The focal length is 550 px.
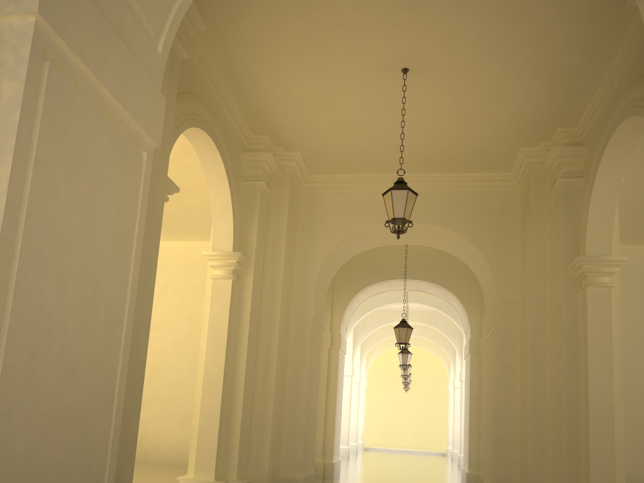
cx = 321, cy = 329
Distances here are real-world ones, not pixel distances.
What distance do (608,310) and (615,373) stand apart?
994 mm

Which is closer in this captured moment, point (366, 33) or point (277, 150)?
point (366, 33)

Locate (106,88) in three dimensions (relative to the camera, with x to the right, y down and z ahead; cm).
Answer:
(-139, -155, 356)

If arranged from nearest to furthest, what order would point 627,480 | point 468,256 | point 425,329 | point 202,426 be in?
1. point 202,426
2. point 468,256
3. point 627,480
4. point 425,329

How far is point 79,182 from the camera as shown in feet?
11.0

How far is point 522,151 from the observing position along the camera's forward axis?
9895 mm

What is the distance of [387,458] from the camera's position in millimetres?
25021

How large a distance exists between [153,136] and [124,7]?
33.6 inches

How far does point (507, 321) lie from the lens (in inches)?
416

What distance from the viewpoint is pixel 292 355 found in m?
11.1

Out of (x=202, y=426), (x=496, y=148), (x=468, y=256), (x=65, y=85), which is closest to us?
(x=65, y=85)

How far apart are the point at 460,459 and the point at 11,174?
22.5 meters

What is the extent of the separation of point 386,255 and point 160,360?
7354mm

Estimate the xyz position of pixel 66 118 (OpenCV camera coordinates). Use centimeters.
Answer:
(-150, -123, 322)

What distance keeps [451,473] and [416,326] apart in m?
10.6

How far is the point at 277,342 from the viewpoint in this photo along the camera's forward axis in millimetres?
10206

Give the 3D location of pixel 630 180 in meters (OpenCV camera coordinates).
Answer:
(6.22, -3.01, 11.10)

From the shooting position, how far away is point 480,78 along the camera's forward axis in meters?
8.04

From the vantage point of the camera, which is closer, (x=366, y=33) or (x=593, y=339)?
(x=366, y=33)

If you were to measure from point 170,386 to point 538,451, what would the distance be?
10.7 meters

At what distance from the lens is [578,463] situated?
8.35 metres

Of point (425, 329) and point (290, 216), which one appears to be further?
point (425, 329)

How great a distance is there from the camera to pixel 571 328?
8.69 m
